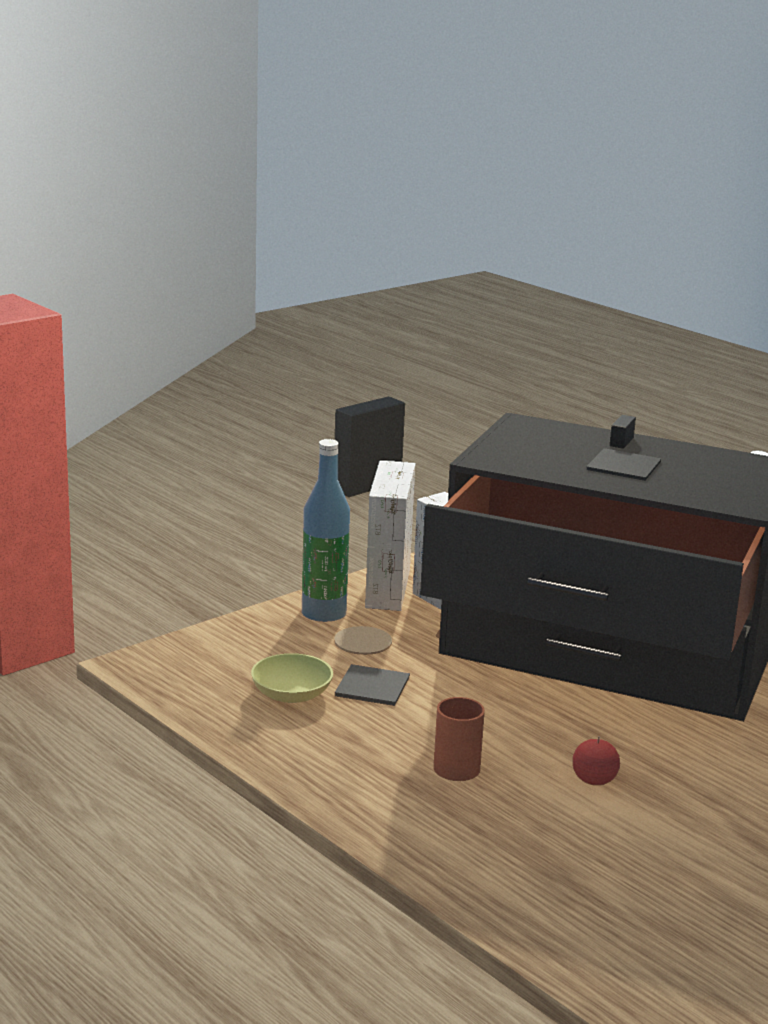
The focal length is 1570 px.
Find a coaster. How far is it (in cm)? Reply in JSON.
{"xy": [363, 640], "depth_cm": 253.2}
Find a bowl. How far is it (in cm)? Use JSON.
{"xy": [292, 677], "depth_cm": 240.3}
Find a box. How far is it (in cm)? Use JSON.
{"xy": [389, 535], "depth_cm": 259.6}
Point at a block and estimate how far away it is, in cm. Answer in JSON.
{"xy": [622, 431], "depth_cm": 247.0}
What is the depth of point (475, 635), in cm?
245.6
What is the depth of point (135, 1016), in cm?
307.9
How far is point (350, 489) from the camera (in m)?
5.624
